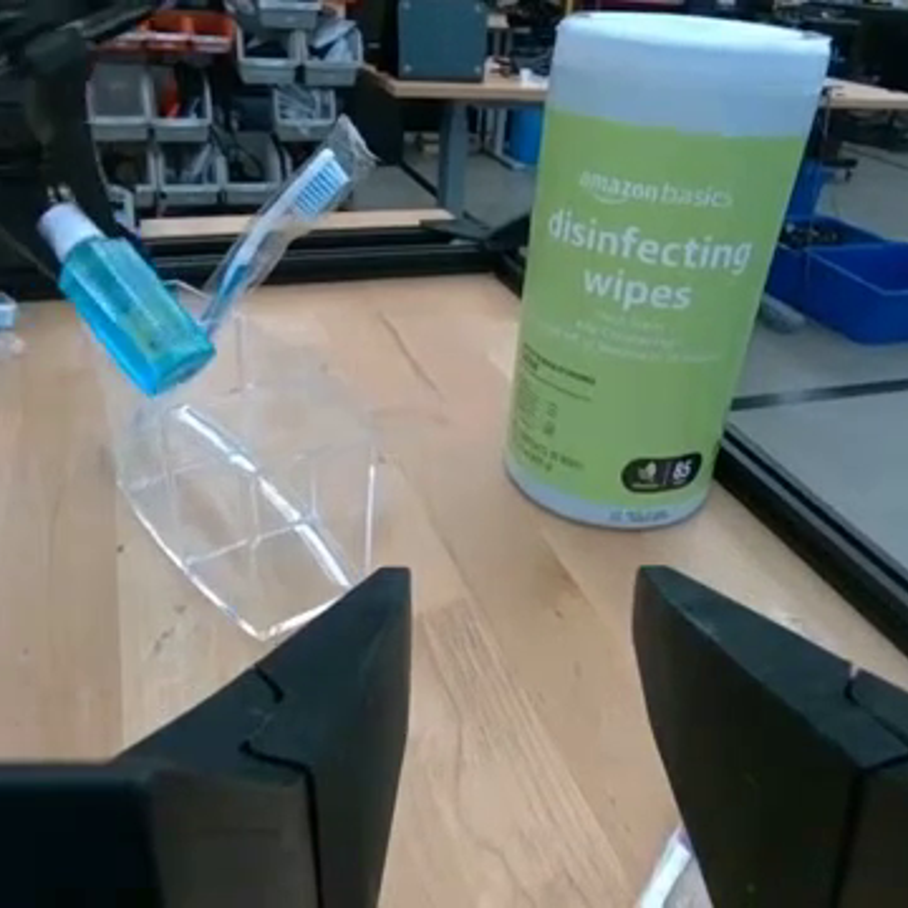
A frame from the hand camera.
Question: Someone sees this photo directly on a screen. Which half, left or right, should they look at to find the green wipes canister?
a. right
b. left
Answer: a

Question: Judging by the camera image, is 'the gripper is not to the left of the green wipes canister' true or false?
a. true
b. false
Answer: b

